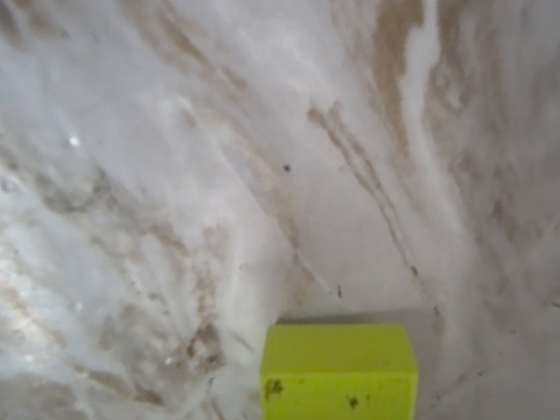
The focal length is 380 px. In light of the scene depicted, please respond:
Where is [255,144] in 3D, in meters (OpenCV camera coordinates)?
(-0.004, -0.011, 0.074)

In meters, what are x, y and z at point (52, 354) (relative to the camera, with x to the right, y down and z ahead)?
(-0.045, 0.027, 0.083)

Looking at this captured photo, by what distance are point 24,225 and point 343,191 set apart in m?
0.06

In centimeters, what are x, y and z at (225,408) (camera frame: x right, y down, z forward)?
(-1.2, 4.3, 8.9)

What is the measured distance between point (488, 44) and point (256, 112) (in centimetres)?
4.6

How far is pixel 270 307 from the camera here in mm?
83

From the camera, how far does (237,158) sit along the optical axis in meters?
0.07

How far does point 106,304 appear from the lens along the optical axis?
8.0cm

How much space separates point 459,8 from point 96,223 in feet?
0.25

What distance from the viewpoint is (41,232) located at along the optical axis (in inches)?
2.99

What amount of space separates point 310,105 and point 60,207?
48 millimetres

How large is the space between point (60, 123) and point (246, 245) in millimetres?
36

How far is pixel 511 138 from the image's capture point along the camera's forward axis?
0.248 ft

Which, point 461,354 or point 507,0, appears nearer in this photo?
point 507,0

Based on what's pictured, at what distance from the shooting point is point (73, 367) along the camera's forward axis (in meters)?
0.08

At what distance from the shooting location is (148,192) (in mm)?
75

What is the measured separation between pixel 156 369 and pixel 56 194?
3.8 centimetres

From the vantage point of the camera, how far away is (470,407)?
94mm

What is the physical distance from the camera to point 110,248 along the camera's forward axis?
77 millimetres

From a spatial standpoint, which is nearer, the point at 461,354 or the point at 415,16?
the point at 415,16
